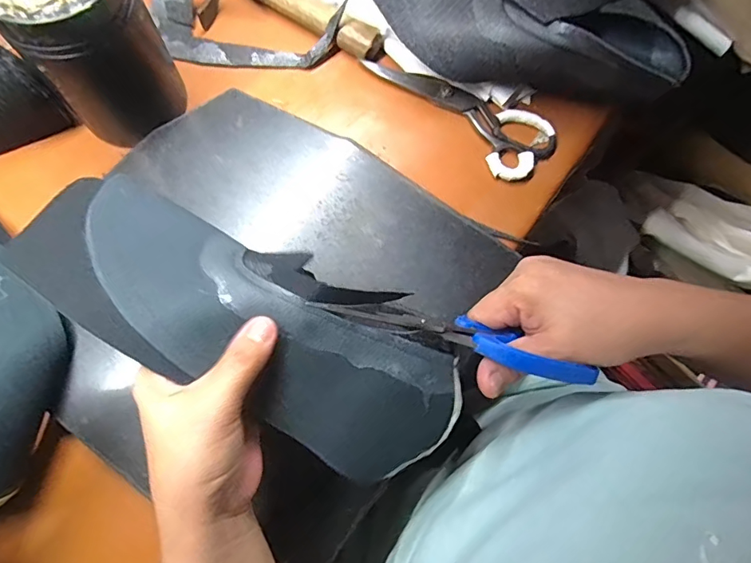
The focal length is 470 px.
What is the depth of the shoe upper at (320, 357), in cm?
28.7
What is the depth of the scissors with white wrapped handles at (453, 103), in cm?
43.4
